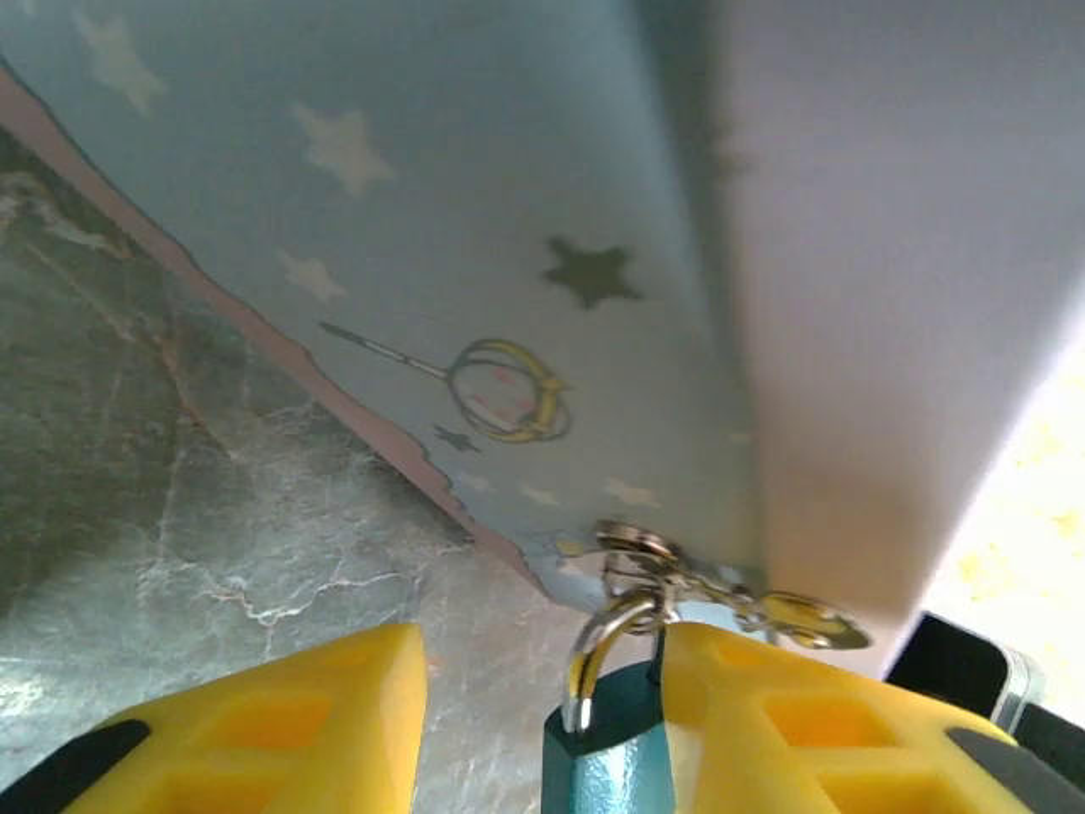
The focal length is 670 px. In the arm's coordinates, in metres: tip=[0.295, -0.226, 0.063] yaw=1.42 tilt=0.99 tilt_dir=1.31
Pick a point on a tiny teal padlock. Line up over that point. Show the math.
Tiny teal padlock: at (604, 738)
Where the gripper would land: (305, 526)
Gap right in the picture ≈ 0.001 m
Gap up in the picture ≈ -0.013 m
Picture right, in the arm's axes = (cos(yaw), sin(yaw)) = (cos(1.42), sin(1.42)) = (0.150, 0.989)
Picture up, in the arm's axes = (-sin(yaw), cos(yaw)) = (-0.989, 0.150)
Move = gap right × picture right + gap up × picture up = 0.001 × (0.150, 0.989) + (-0.013) × (-0.989, 0.150) = (0.013, -0.001) m
Target = tip + move = (0.295, -0.226) + (0.013, -0.001) = (0.308, -0.227) m
Length of the move = √(0.013² + (-0.001)²) = 0.013 m
Lined up to begin with (within 0.02 m)? 0.013 < 0.02, so yes
